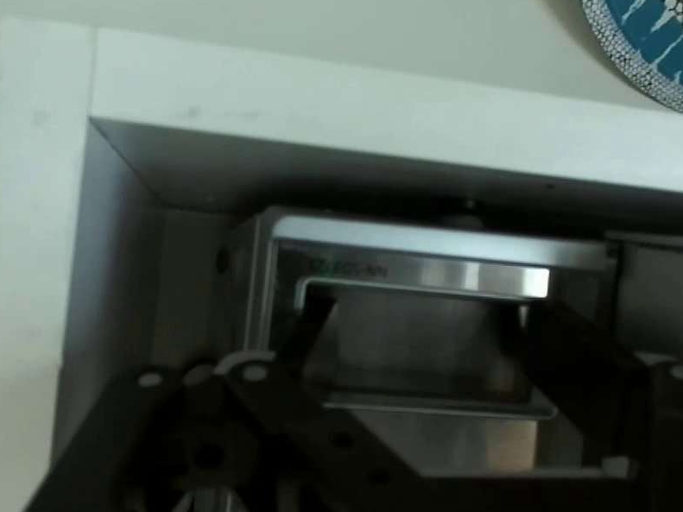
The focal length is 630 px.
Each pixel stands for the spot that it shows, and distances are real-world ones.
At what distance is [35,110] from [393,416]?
106mm

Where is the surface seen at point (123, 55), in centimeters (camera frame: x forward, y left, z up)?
(12.8, 4.5, 4.1)

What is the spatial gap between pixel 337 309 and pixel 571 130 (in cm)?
6.9

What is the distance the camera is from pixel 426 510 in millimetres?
78

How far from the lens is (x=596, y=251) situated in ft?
0.54

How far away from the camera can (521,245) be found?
0.528 feet

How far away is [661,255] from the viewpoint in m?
0.16

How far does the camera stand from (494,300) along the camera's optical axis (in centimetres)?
16.1

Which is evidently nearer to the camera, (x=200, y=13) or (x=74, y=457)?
(x=74, y=457)

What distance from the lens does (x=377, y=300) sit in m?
0.16

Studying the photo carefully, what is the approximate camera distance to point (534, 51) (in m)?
0.55

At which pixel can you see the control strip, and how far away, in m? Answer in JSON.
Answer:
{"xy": [410, 268], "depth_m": 0.156}

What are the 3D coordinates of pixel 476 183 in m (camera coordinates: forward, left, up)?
(0.170, -0.036, 0.019)

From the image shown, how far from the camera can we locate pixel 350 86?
0.454ft

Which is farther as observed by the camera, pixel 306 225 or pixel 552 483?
pixel 306 225

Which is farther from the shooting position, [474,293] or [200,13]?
[200,13]

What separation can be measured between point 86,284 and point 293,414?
71 millimetres

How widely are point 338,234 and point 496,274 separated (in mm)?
41
